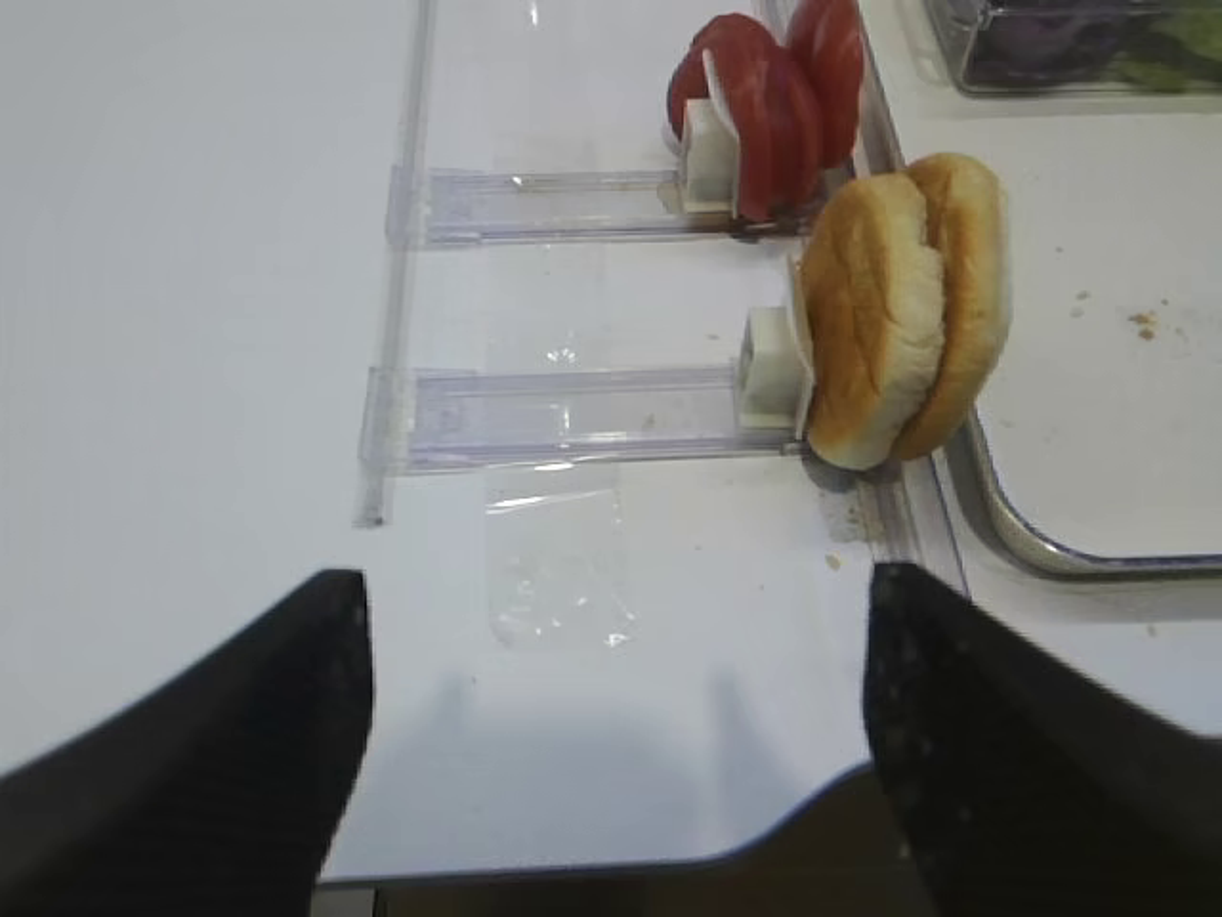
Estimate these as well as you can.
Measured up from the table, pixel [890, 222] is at 8.6 cm.
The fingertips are 15.6 cm off the table.
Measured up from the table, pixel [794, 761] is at 0.0 cm.
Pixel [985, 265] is 9.0 cm above the table.
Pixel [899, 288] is 8.3 cm above the table.
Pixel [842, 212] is 7.4 cm above the table.
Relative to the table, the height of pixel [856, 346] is 6.4 cm.
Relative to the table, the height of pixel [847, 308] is 6.6 cm.
